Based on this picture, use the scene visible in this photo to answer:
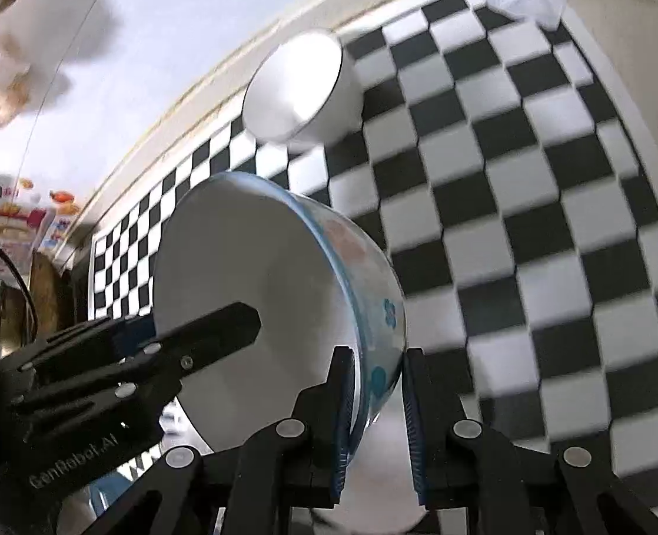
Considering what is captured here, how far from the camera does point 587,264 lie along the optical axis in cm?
20.0

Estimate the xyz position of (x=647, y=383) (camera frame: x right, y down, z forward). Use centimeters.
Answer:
(20.7, 8.0, 16.4)

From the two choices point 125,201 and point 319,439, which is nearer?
point 319,439

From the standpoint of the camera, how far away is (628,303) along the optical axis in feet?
0.589

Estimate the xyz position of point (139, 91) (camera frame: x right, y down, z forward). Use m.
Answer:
(-0.281, -0.247, 0.430)

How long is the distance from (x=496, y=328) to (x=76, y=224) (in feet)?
3.134

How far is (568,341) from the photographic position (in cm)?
20.3

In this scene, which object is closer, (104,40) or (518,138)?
(518,138)

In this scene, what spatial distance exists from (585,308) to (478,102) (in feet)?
0.598

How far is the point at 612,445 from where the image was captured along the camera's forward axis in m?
0.171

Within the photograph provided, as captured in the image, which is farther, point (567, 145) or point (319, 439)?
point (567, 145)

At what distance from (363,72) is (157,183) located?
41.0 cm

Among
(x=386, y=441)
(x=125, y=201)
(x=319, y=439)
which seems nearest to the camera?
(x=319, y=439)

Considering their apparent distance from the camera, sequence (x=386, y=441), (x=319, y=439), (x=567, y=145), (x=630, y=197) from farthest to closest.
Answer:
(x=386, y=441), (x=567, y=145), (x=630, y=197), (x=319, y=439)

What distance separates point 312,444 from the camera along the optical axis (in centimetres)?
7.7

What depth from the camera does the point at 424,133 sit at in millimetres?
286

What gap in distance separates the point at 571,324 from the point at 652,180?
0.398 ft

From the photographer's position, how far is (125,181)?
2.066ft

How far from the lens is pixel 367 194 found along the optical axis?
1.022 feet

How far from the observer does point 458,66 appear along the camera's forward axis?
0.890 feet

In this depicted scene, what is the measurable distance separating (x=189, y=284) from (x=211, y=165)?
332 millimetres

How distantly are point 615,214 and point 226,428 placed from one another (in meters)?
0.278

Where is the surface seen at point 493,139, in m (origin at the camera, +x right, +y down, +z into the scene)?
(0.125, -0.100, 0.249)
